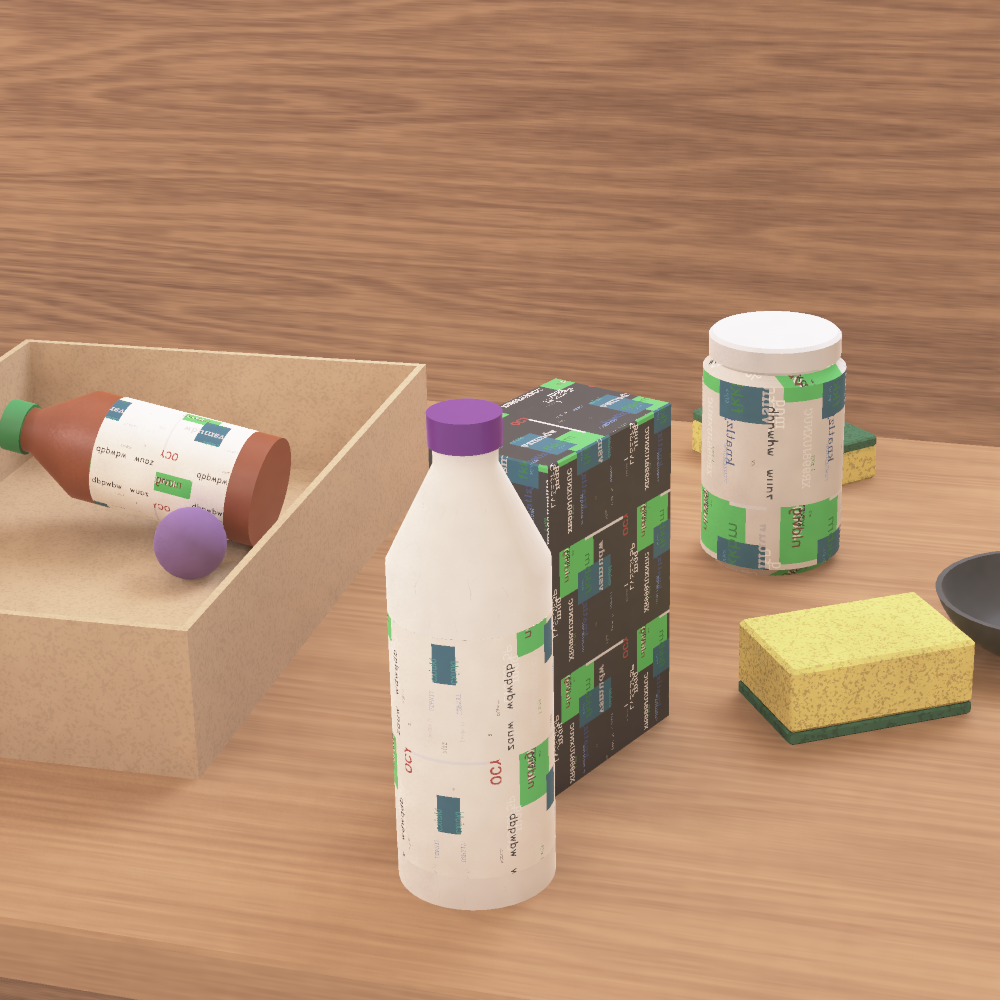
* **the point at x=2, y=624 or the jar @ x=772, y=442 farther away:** the jar @ x=772, y=442
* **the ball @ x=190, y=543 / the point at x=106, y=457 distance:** 8.2 cm
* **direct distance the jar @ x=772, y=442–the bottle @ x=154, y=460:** 34.0 cm
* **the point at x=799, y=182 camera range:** 153.2 cm
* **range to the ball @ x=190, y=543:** 120.5 cm
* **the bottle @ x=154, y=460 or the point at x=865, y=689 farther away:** the bottle @ x=154, y=460
